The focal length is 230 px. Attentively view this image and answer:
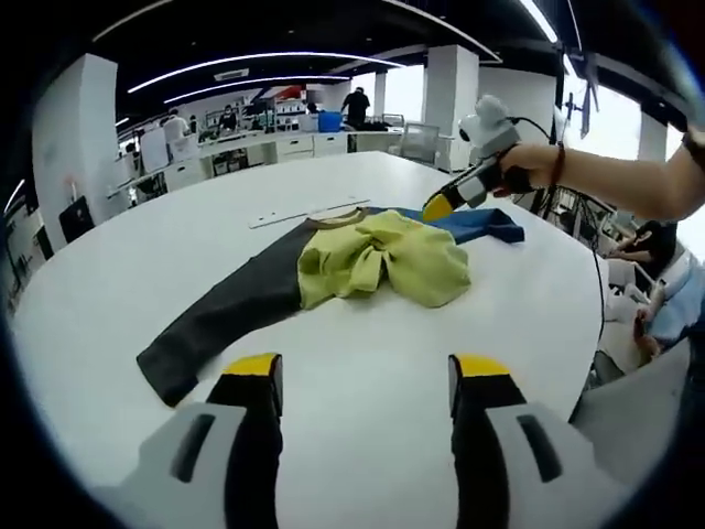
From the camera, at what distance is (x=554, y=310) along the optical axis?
0.270 metres

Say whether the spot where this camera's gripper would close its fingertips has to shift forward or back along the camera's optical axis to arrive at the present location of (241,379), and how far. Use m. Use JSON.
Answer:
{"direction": "back", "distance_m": 0.046}

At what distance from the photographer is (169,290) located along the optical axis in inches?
11.11

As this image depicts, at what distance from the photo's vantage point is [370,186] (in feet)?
2.144

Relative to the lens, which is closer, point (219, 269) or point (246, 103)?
point (219, 269)

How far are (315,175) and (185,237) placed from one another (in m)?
0.469

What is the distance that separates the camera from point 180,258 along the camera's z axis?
0.352 m

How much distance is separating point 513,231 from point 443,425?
16.08 inches

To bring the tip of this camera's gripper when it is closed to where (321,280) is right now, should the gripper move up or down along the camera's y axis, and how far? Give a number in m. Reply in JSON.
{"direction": "up", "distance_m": 0.024}

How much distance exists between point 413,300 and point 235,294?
241mm

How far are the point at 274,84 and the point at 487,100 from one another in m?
7.021

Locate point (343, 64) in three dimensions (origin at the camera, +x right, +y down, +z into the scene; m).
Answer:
(-0.550, -5.388, 4.742)

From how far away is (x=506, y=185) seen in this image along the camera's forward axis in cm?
26.7

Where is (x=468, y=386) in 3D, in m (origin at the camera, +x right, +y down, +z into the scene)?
(0.041, 0.049, 0.074)

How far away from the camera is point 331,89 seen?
213.04 inches

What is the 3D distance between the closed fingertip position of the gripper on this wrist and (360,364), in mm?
111

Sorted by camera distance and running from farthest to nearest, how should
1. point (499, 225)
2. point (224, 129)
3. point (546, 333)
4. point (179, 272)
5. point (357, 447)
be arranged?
point (224, 129)
point (499, 225)
point (179, 272)
point (546, 333)
point (357, 447)

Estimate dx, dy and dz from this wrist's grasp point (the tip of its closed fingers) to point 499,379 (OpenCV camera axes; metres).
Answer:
(0.058, -0.002, -0.051)

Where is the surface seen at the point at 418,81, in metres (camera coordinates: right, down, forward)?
(1.283, -4.160, 4.144)

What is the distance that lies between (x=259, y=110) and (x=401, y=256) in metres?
6.024

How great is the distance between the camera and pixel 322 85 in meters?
5.329

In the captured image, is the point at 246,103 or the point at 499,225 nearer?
the point at 499,225

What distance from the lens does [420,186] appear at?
0.682 metres

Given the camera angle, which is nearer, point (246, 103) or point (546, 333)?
point (546, 333)

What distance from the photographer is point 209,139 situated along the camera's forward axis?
3.600 m

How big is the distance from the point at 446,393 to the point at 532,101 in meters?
5.326

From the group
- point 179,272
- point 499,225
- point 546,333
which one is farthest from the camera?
point 499,225
